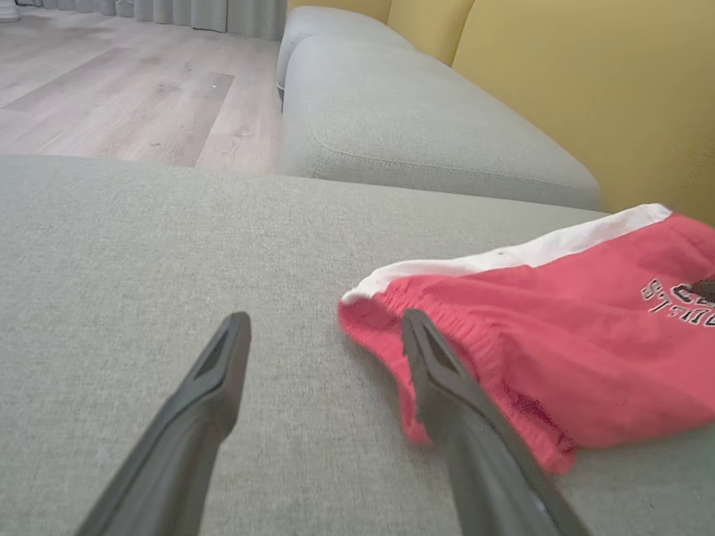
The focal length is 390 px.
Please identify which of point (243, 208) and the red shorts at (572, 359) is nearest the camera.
the red shorts at (572, 359)

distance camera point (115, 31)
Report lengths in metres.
2.601 m

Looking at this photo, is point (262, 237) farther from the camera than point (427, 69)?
no

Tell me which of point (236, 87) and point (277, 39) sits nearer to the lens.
point (236, 87)

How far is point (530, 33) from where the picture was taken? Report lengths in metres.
1.106 m

